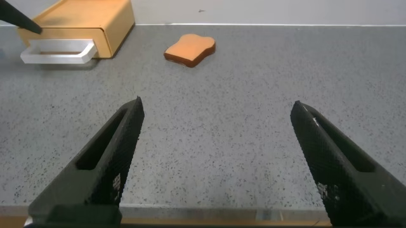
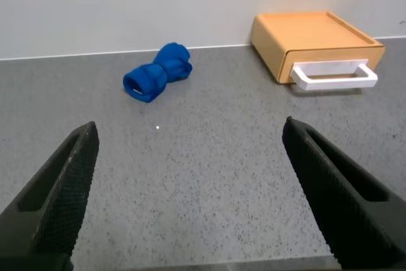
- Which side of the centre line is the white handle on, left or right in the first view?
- left
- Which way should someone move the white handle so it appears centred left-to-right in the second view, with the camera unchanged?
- left
